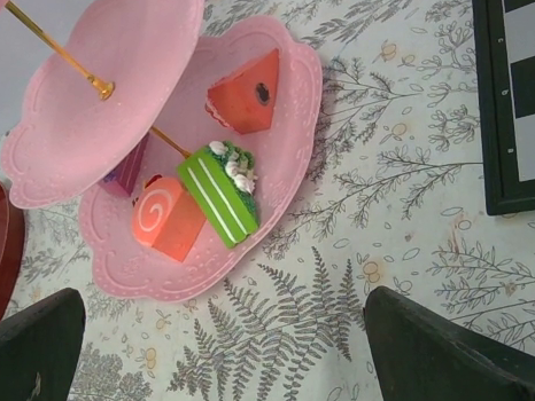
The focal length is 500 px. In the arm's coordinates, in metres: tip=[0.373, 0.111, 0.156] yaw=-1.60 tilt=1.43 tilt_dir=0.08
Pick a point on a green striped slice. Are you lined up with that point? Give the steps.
Green striped slice: at (209, 186)
Spot straight below the gripper: (411, 388)
Gap right in the image ≈ -0.100 m
Gap up in the image ≈ 0.148 m
Image right, in the arm's axes = (cos(yaw), sin(yaw)) = (cos(-1.60), sin(-1.60)) = (-0.029, -1.000)
Image up, in the arm's axes = (-sin(yaw), cos(yaw)) = (1.000, -0.029)
Move = gap right × image right + gap up × image up = -0.100 × (-0.029, -1.000) + 0.148 × (1.000, -0.029) = (0.151, 0.096) m
Target = tip + move = (0.373, 0.111) + (0.151, 0.096) = (0.524, 0.207) m
Length of the move = √(0.151² + 0.096²) = 0.179 m
Lined up (within 0.02 m)? 0.179 ≥ 0.02, so no
